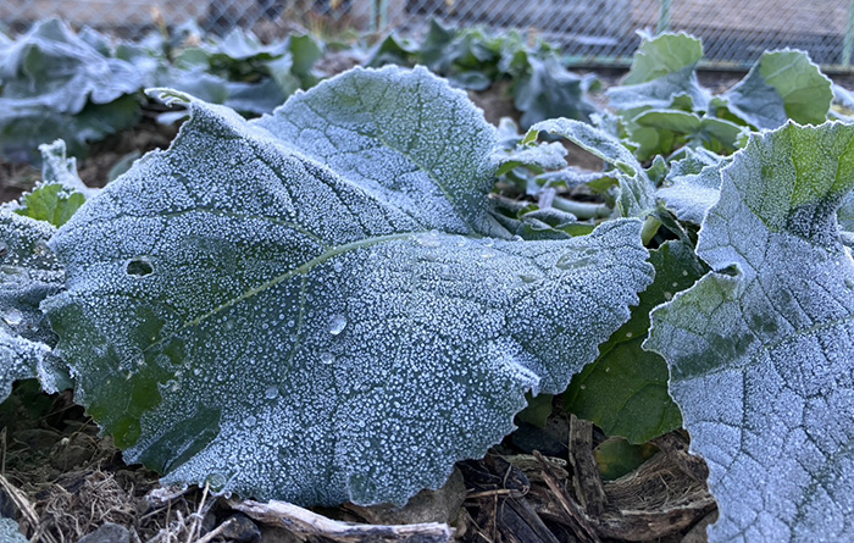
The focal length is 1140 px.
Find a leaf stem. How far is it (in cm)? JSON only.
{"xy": [582, 208], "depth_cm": 57.8}
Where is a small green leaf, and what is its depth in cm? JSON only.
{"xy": [632, 366], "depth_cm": 44.0}
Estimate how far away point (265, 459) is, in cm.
40.9
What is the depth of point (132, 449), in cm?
41.9
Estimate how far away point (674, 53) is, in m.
0.628
